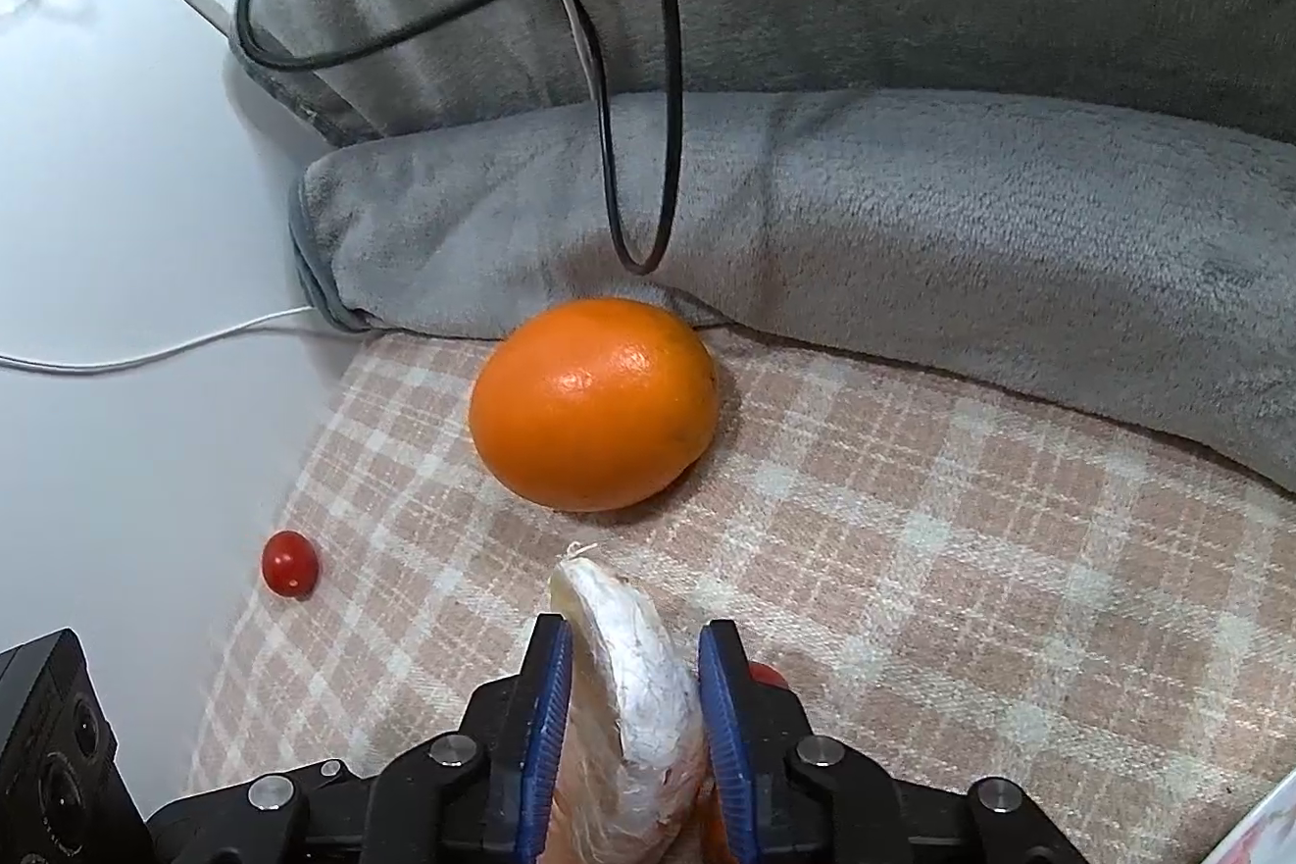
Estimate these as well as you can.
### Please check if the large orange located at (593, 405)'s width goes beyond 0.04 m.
Yes.

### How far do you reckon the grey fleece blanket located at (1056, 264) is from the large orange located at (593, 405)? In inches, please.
Close to 4.9 in.

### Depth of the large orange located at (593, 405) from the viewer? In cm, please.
The depth is 16.0 cm.

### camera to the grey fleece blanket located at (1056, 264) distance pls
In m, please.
I'd estimate 0.106 m.

